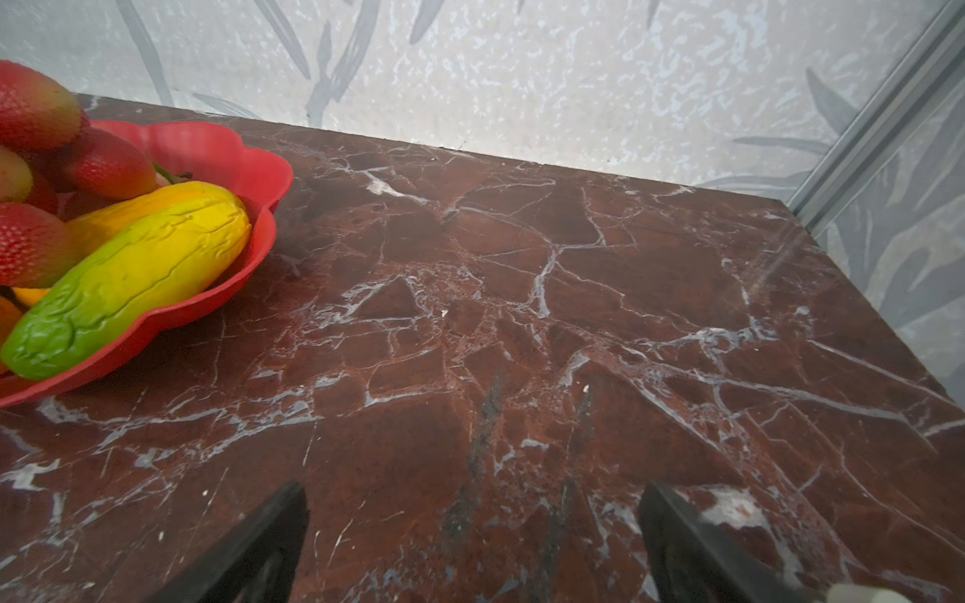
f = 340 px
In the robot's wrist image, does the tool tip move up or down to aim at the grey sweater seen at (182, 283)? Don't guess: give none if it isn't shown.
none
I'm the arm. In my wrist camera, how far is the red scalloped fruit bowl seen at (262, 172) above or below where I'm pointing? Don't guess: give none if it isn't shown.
That's 5.5 cm up, gripper frame.
